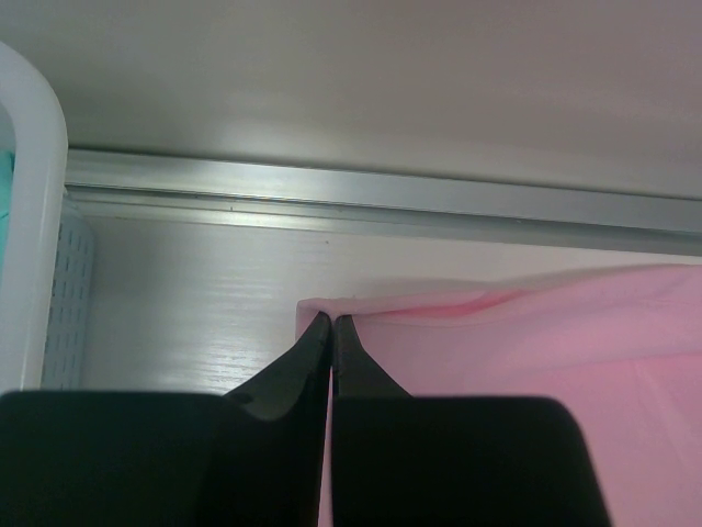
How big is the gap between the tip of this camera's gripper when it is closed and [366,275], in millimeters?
90

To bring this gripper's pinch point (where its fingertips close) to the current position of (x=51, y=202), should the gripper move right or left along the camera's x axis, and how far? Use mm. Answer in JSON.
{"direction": "left", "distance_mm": 81}

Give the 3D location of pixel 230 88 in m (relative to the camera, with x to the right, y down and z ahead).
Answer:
(-0.055, -0.082, 0.197)

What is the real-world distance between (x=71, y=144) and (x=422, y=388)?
0.792 feet

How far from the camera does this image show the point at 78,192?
242 millimetres

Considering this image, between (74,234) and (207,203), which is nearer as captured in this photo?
(74,234)

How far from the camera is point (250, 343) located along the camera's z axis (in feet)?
0.740

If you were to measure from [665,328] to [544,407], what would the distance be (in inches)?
10.67

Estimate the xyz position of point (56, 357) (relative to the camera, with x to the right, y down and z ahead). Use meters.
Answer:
(-0.125, 0.038, 0.181)

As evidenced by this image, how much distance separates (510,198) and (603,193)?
64 mm

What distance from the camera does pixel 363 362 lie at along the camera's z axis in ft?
0.316

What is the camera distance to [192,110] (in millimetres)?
217

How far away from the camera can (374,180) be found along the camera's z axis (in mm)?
256

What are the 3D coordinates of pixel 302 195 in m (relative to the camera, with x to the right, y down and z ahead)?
(-0.028, -0.042, 0.251)

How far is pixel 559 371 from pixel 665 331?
0.225 feet

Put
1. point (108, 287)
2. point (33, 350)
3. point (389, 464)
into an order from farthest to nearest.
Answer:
point (108, 287), point (33, 350), point (389, 464)

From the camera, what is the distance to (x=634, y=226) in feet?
0.890

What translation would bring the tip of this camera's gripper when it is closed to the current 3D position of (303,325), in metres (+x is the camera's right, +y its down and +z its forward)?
(-0.019, 0.014, 0.078)

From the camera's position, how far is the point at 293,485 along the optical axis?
60 millimetres

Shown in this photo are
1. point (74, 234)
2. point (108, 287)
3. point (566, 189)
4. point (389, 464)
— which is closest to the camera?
point (389, 464)

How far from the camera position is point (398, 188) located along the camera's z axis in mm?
257

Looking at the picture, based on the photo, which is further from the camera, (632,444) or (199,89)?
(632,444)

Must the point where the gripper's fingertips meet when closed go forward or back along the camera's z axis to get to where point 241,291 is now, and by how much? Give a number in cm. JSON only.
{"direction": "forward", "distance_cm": 7.9}

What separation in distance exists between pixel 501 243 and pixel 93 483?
0.808ft

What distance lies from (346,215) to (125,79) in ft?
0.419

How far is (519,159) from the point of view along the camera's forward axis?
24.9 cm

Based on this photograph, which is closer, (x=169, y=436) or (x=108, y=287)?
(x=169, y=436)
